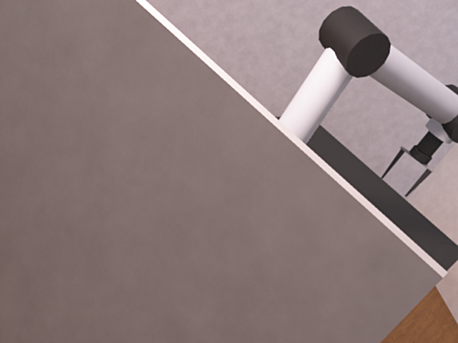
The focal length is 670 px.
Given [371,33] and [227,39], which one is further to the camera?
[227,39]

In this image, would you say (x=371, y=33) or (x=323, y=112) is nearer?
(x=371, y=33)

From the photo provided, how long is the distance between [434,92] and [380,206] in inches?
23.93

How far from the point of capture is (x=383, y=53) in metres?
1.414

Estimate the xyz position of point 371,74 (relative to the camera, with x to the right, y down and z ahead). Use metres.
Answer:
(0.319, -0.217, 1.494)

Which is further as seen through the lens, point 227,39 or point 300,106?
point 227,39

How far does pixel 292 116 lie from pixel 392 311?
0.900 meters

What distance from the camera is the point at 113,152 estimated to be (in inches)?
31.10

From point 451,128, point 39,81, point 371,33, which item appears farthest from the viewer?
point 451,128

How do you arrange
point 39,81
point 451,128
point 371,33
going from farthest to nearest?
point 451,128 → point 371,33 → point 39,81

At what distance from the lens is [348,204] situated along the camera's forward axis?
647 millimetres

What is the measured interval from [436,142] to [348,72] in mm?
497

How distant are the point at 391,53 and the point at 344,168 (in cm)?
80.9

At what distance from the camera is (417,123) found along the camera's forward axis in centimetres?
458.4

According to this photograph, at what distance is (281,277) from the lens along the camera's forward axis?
69.2cm

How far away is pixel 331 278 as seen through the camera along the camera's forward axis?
66.4 cm

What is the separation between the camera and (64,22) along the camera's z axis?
808 millimetres

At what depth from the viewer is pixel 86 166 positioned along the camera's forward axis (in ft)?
2.670

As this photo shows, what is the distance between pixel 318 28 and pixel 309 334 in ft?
11.801

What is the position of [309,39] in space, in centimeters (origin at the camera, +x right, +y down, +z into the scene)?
(49.7, -81.5, 412.5)

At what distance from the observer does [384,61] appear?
1.433 m

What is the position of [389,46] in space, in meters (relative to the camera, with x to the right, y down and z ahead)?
(0.339, -0.265, 1.408)

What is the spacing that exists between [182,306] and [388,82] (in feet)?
3.088
